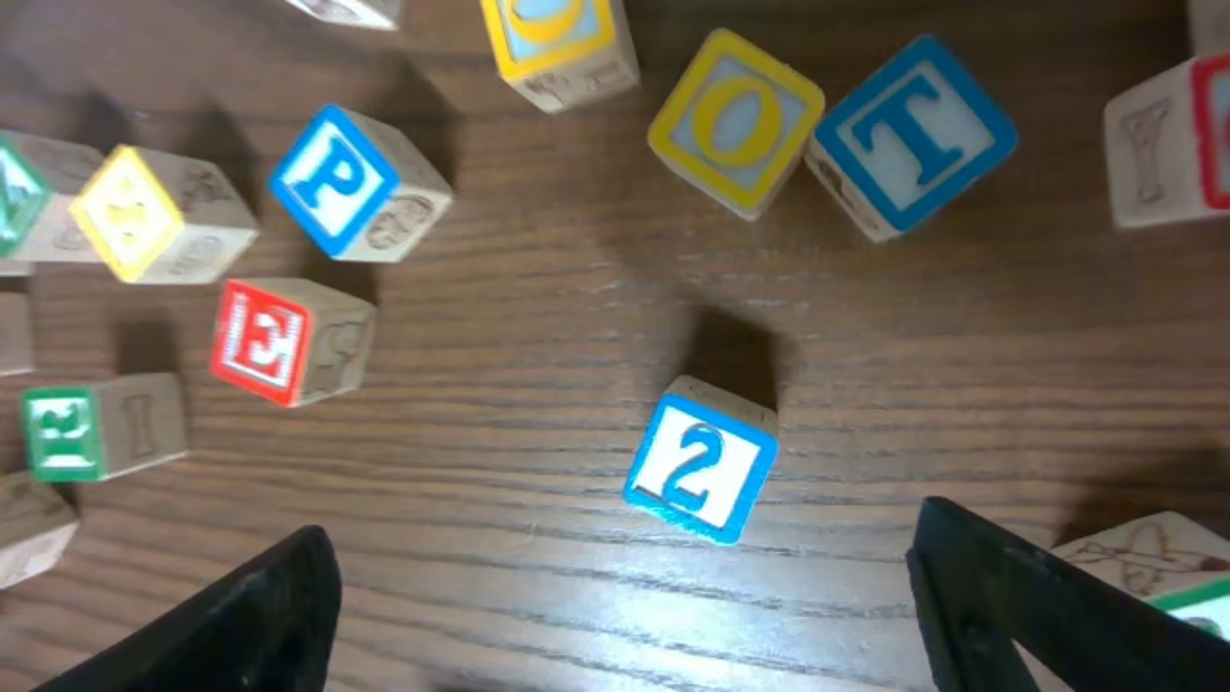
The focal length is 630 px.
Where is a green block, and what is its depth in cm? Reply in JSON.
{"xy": [62, 420], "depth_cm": 19.4}
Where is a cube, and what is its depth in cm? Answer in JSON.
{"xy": [706, 454], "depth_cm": 14.6}
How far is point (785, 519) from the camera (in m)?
0.173
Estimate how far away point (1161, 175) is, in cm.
12.7
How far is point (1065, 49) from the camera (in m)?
0.147
